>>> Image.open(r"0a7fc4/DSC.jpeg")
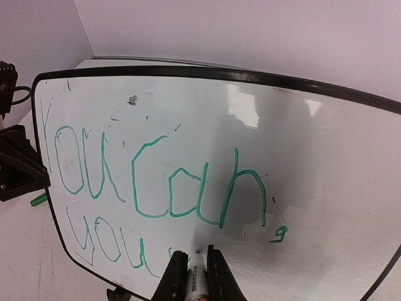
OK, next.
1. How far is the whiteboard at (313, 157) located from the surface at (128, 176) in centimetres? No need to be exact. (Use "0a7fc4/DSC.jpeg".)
Straight-line distance, the whiteboard at (313, 157) to the surface at (128, 176): 11 cm.
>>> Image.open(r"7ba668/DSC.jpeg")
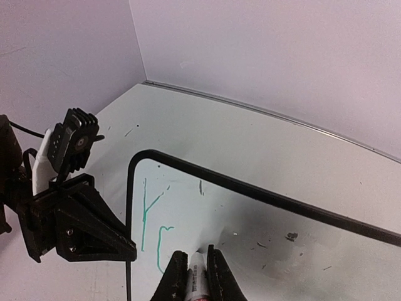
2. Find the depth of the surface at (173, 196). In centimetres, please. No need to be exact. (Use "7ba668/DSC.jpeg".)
The range from the camera to the surface at (173, 196) is 14 cm.
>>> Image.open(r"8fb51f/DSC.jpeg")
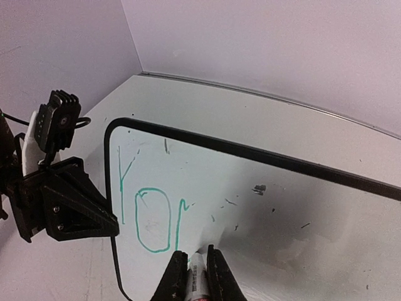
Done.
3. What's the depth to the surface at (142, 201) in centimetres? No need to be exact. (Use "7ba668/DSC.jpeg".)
Measured from the camera, the surface at (142, 201) is 15 cm away.
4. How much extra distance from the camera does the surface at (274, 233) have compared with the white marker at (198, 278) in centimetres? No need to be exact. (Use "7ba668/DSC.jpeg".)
The surface at (274, 233) is farther from the camera than the white marker at (198, 278) by 4 cm.
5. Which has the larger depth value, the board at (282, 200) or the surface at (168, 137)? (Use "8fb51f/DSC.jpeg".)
Between the board at (282, 200) and the surface at (168, 137), the greater distance from the camera belongs to the surface at (168, 137).
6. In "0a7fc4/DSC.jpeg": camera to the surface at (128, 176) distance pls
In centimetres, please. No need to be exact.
The depth of the surface at (128, 176) is 13 cm.
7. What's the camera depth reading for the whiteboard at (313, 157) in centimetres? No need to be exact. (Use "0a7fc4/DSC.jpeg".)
From the lens, the whiteboard at (313, 157) is about 9 cm away.
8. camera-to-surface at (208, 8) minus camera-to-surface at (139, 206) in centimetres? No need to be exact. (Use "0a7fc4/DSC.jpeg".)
The depth of the surface at (208, 8) minus the depth of the surface at (139, 206) comes out to 25 cm.
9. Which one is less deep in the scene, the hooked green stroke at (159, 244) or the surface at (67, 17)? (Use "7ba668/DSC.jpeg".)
Between the hooked green stroke at (159, 244) and the surface at (67, 17), the one more in the foreground is the hooked green stroke at (159, 244).
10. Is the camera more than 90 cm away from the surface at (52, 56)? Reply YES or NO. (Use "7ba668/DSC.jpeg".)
NO
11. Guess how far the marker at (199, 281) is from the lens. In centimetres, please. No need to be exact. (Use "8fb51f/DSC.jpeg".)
As far as I can tell, the marker at (199, 281) is 7 cm from the camera.
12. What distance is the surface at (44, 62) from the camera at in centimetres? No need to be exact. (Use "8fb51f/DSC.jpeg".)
Seen from the camera, the surface at (44, 62) lies at a depth of 40 cm.
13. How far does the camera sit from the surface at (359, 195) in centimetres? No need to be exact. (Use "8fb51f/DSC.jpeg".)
Seen from the camera, the surface at (359, 195) lies at a depth of 8 cm.
